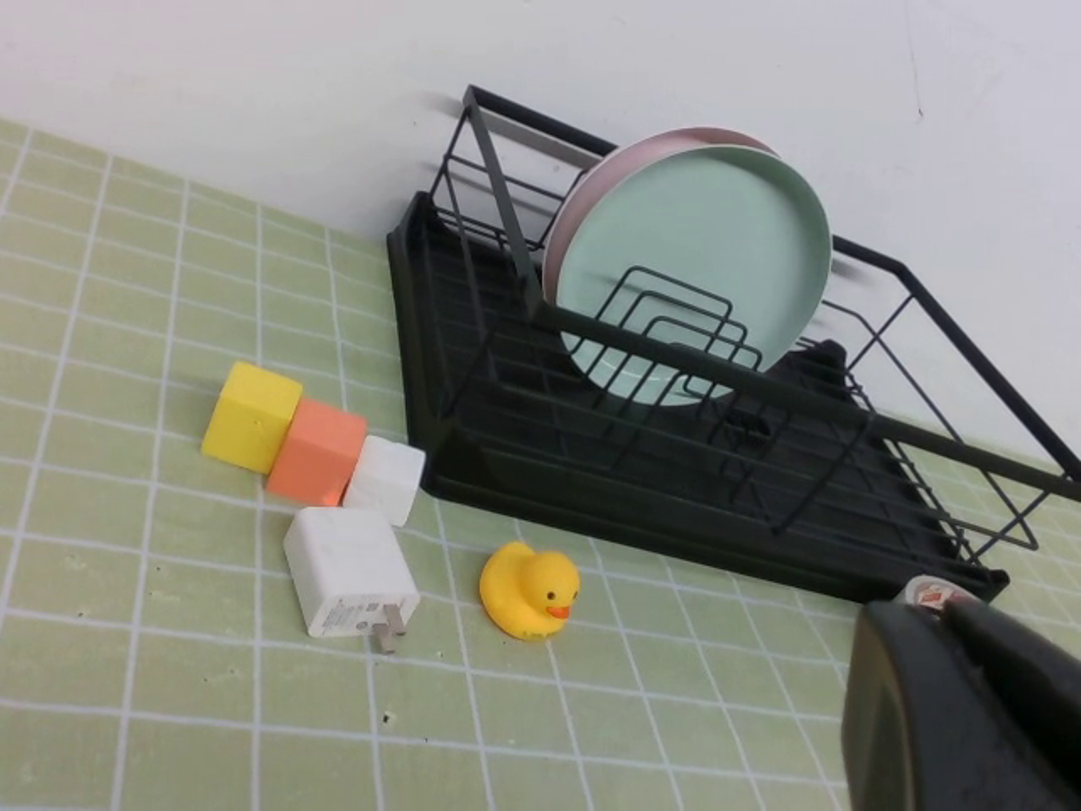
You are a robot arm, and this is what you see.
Would the left-right distance between the yellow duck at <527, 587> and the yellow block at <257, 404> start shrinking if the yellow duck at <527, 587> rolled toward the right of the picture? Answer in JSON.
Answer:
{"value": "no"}
Poking the yellow block at <257, 404> so it drifts toward the yellow duck at <527, 587>: left or right side, as the camera sees it? Answer in JSON.
Answer:
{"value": "left"}
Which half, bottom or top, does the rack at <779, 477> occupy after the frame is given a three-quarter turn anticlockwise? Answer in JSON.
Answer:
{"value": "bottom"}
